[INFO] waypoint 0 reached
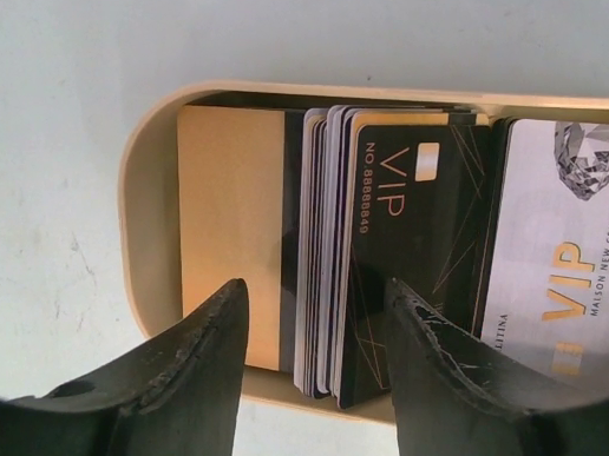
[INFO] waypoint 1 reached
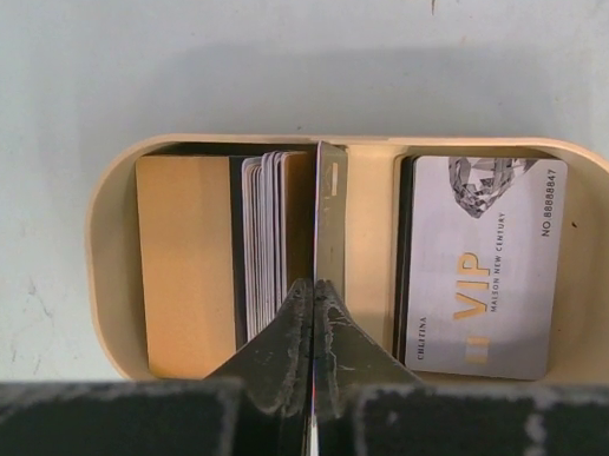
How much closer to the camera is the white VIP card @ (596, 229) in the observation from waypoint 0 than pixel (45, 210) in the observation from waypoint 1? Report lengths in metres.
0.086 m.
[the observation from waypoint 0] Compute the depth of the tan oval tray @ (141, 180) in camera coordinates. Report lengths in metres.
Around 0.163 m.
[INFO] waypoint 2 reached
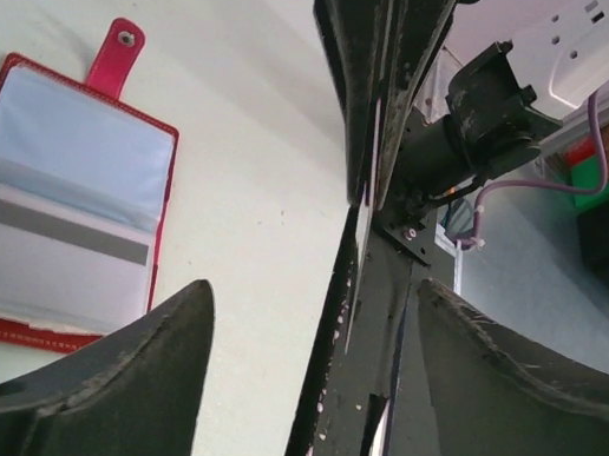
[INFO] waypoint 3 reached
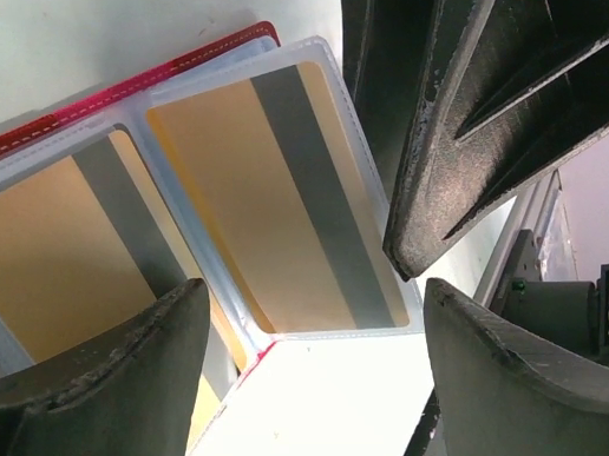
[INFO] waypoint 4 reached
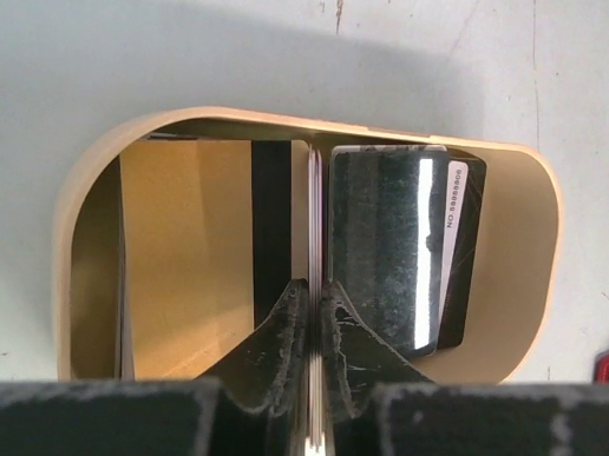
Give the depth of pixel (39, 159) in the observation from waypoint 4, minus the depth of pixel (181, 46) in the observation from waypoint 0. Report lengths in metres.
-0.040 m.
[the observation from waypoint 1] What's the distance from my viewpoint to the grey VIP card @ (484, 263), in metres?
Around 0.189 m.
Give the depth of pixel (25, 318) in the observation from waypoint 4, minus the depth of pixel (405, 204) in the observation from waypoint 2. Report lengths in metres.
-0.304 m.
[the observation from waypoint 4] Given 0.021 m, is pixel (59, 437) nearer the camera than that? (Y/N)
N.
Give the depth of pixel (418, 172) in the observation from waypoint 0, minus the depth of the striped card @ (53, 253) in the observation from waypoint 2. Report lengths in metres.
-0.105 m.
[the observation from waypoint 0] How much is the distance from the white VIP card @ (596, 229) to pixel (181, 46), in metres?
Around 0.154 m.
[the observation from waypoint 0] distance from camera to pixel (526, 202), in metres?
Around 0.152 m.
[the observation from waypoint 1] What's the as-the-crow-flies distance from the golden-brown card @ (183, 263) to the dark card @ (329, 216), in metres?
Around 0.056 m.
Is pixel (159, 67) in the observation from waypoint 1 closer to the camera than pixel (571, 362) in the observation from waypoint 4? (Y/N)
Y.
